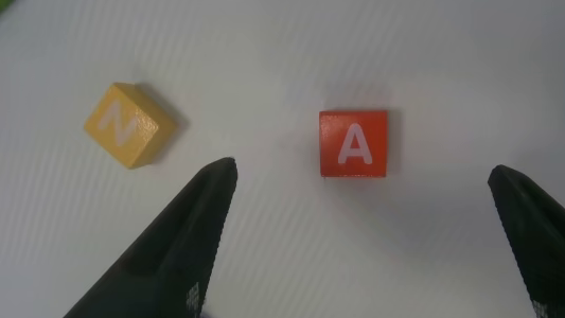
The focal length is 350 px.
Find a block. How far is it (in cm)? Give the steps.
Position in the image: (129, 125)
Opposite edges: (108, 151), (150, 99)
Span in the image = √((150 - 108)² + (151 - 99)²) = 67 px
True span ≈ 3.2 cm
Depth = focal length × true span / span in the image = 350 × 3.2 / 67 = 16.7 cm
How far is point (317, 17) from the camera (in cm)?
15.7
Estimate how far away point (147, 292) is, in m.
0.072
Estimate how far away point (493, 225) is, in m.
0.170
